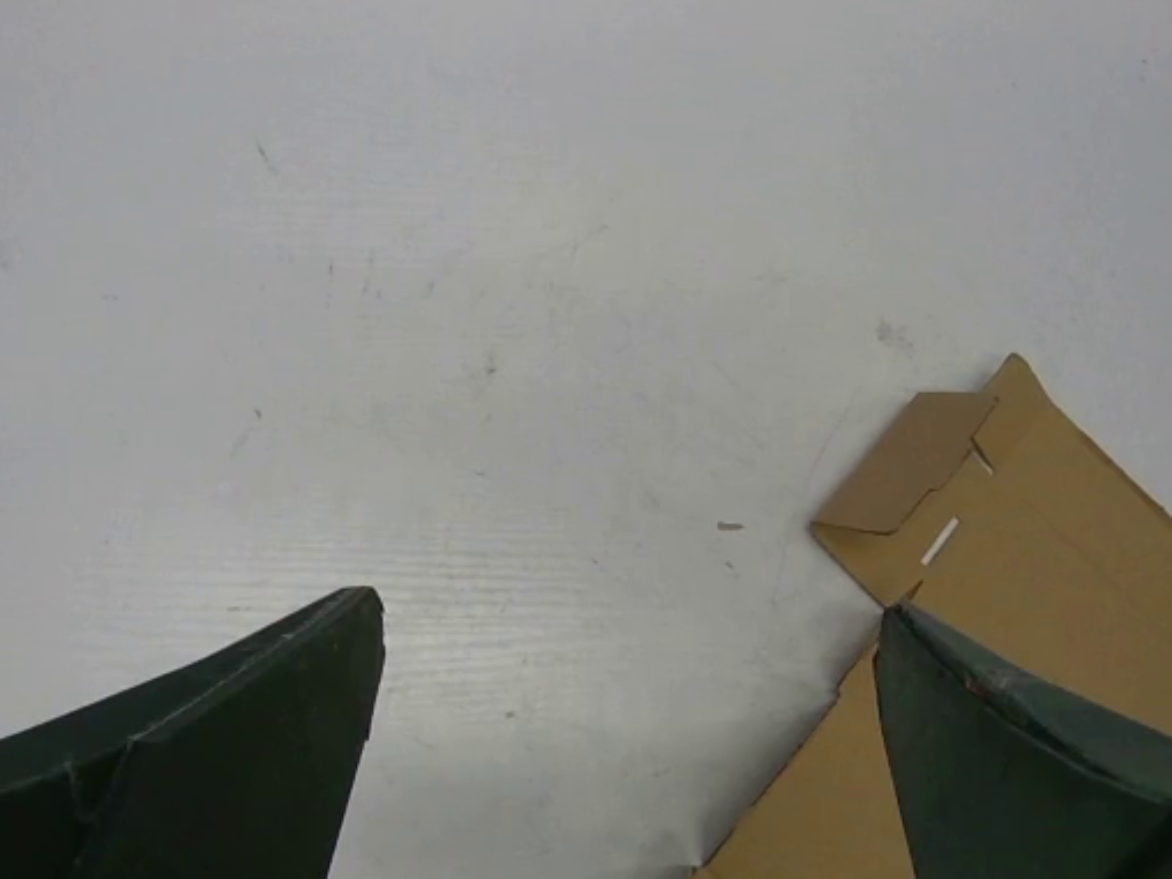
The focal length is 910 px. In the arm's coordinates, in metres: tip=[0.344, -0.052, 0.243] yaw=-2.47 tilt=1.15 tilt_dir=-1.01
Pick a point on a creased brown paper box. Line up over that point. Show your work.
Creased brown paper box: at (986, 513)
Where the gripper would land: (511, 692)
Gap right in the image: about 0.220 m
Gap up in the image: about 0.088 m
Image right, in the arm's axes = (cos(yaw), sin(yaw)) = (cos(-2.47), sin(-2.47)) = (-0.783, -0.622)
Image up, in the arm's axes = (-sin(yaw), cos(yaw)) = (0.622, -0.783)
Move = gap right * image right + gap up * image up = 0.220 * (-0.783, -0.622) + 0.088 * (0.622, -0.783) = (-0.118, -0.206) m
New position = tip + move = (0.344, -0.052) + (-0.118, -0.206) = (0.226, -0.258) m
Length of the move = sqrt((-0.118)^2 + (-0.206)^2) = 0.237 m
Already lined up (within 0.02 m)? 0.237 >= 0.02, so no
